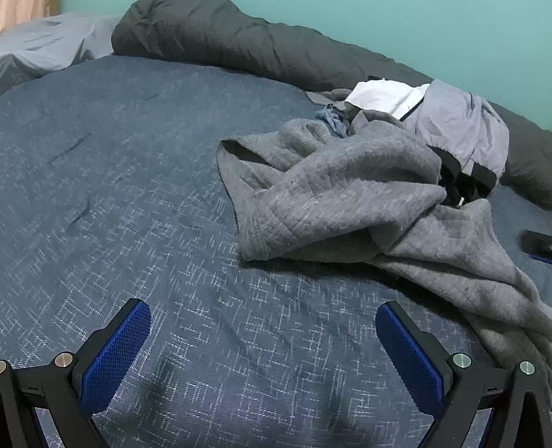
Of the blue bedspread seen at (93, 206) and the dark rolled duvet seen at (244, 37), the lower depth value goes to the blue bedspread.
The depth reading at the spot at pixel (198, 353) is 164 mm.
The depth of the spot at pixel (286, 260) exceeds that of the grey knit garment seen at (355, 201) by 34 mm.
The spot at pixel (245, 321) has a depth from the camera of 192 mm.
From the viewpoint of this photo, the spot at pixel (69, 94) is 413 mm away.
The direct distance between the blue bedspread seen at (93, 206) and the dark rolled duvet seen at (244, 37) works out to 674 mm.
